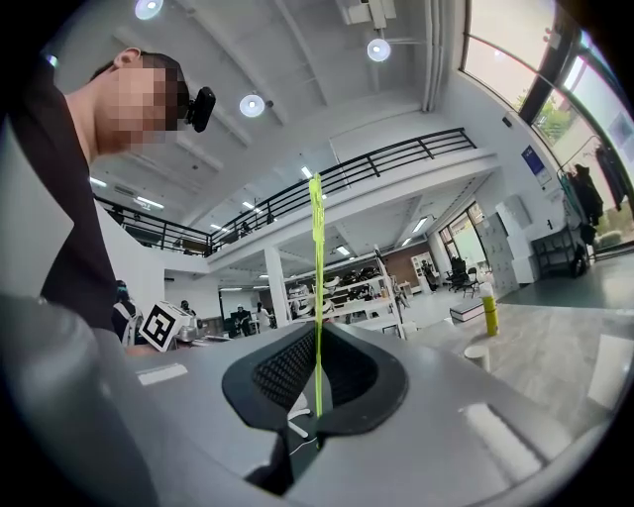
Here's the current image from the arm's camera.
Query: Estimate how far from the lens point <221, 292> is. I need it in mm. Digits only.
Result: 5323
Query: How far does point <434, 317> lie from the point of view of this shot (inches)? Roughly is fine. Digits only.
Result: 119
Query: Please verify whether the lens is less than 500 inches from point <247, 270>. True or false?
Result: True
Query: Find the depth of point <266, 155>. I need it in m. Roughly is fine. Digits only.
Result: 4.13
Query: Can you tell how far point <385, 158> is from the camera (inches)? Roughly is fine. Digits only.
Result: 110
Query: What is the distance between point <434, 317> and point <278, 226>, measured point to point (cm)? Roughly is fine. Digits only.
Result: 433
